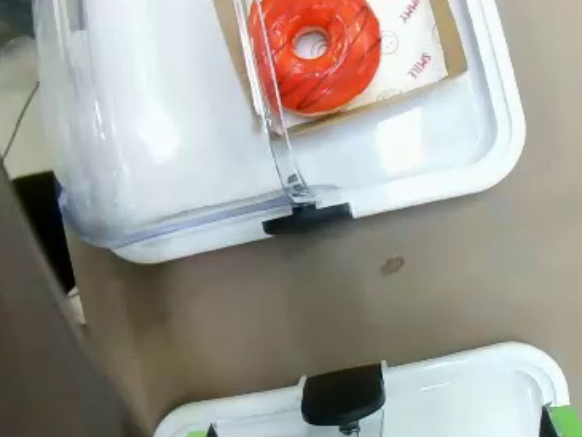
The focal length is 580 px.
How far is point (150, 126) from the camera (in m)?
0.387
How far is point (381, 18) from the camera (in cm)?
37.8
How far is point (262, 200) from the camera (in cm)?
38.2
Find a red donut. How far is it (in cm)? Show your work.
Pixel: (316, 86)
Opposite edges: (271, 53), (378, 32)
Span in the image = √((378 − 271)² + (53 − 32)²) = 109 px
Real span ≈ 7.0 cm
Distance from the camera = focal length × real span ÷ span in the image = 580 × 7.0 ÷ 109 = 37.2 cm
